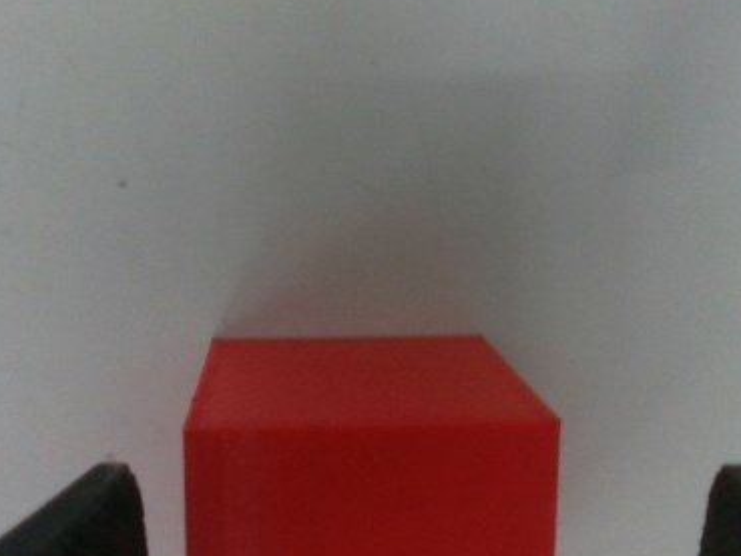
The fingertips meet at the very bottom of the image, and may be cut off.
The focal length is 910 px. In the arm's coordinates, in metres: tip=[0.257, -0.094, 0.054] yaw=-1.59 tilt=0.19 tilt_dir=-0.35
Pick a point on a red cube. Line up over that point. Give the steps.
Red cube: pixel (370, 488)
Where the gripper would land: (421, 525)
Error right in the image: about -0.006 m
Error up in the image: about 0.006 m
Image right, in the arm's axes = (cos(yaw), sin(yaw)) = (cos(-1.59), sin(-1.59)) = (-0.019, -1.000)
Image up, in the arm's axes = (-sin(yaw), cos(yaw)) = (1.000, -0.019)
Move = error right * image right + error up * image up = -0.006 * (-0.019, -1.000) + 0.006 * (1.000, -0.019) = (0.006, 0.006) m
Target = tip + move = (0.257, -0.094) + (0.006, 0.006) = (0.263, -0.088) m
Length of the move = sqrt(0.006^2 + 0.006^2) = 0.008 m
Lined up before moving (within 0.02 m)? 0.008 < 0.02, so yes
